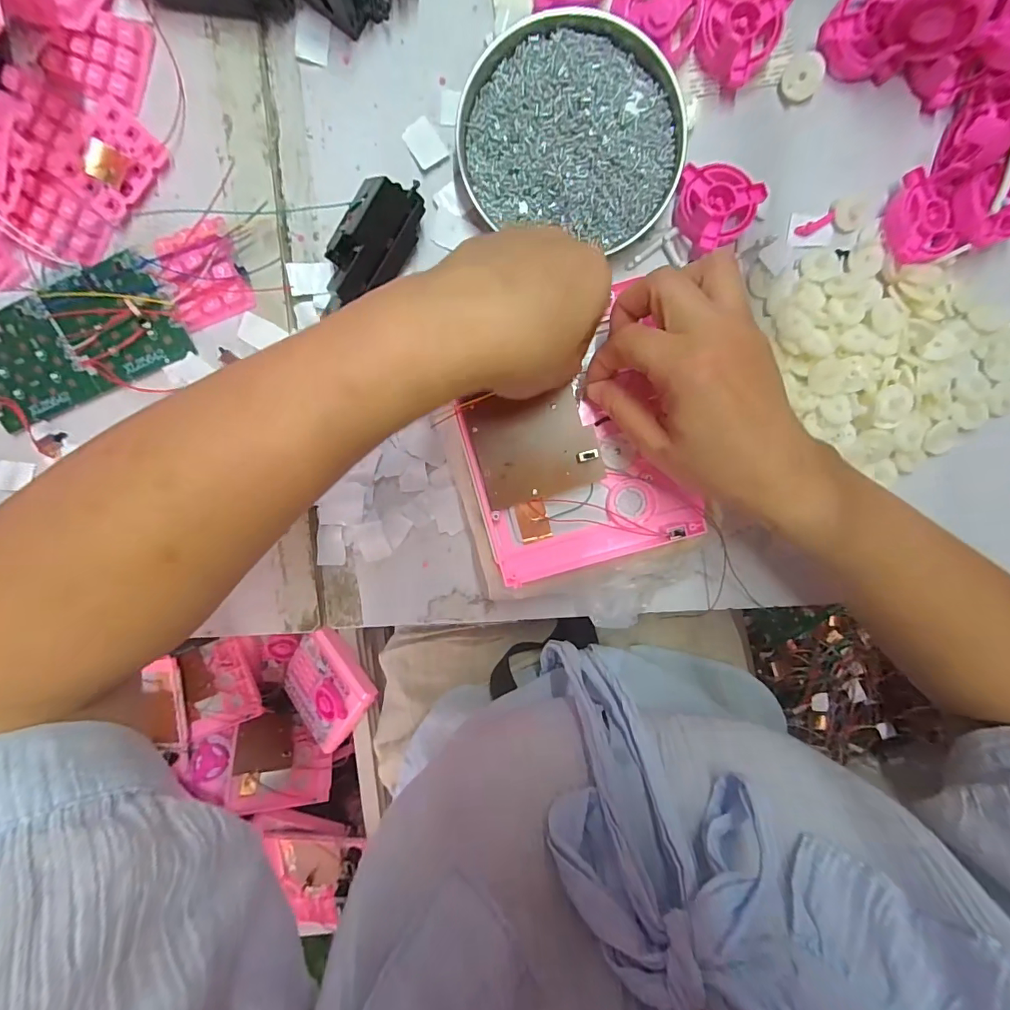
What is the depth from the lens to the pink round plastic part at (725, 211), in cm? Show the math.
Edges: (692, 164), (692, 259)
Actual size across the line of sight ≈ 6.1 cm
Size in the image = 259 − 164 = 95 px
Focal length ≈ 470 px
Depth = focal length × actual size / size in the image = 470 × 6.1 / 95 = 30.2 cm
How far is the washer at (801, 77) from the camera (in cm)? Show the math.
Edges: (801, 53), (801, 104)
Actual size across the line of sight ≈ 3.2 cm
Size in the image = 104 − 53 = 51 px
Depth = focal length × actual size / size in the image = 470 × 3.2 / 51 = 29.5 cm
